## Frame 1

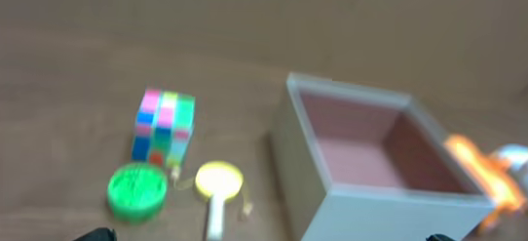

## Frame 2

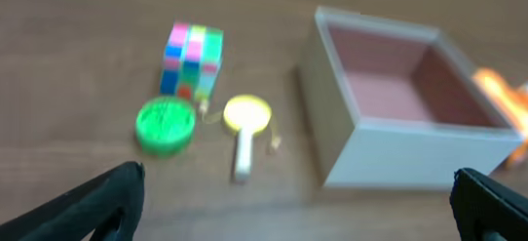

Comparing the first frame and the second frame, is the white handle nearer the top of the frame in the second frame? Yes
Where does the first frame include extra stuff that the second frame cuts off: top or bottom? Top
